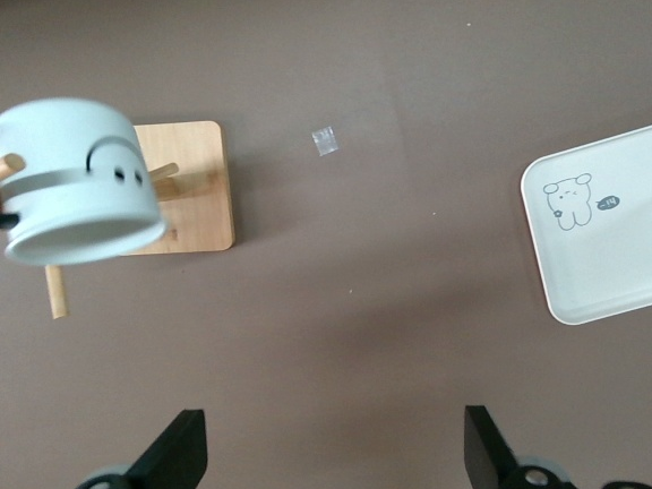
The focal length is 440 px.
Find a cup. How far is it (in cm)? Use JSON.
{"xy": [80, 178], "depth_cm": 26.5}
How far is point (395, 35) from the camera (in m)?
0.514
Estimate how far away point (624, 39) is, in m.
0.510
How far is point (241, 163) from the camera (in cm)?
54.1
